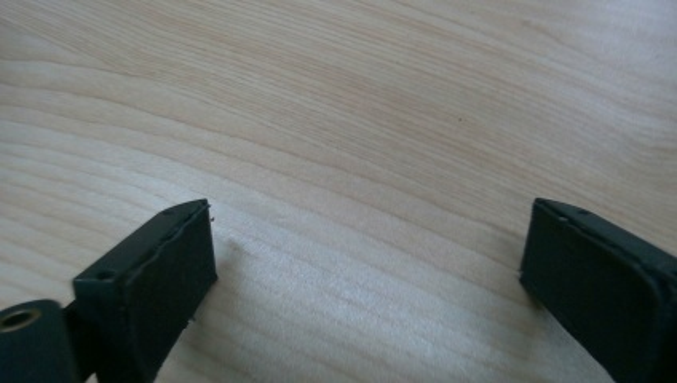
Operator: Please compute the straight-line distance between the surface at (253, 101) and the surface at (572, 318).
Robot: 11.3cm
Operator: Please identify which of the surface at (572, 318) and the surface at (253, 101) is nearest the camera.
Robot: the surface at (572, 318)
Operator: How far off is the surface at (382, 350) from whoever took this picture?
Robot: 8.7cm
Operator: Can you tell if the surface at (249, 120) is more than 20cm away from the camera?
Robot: no
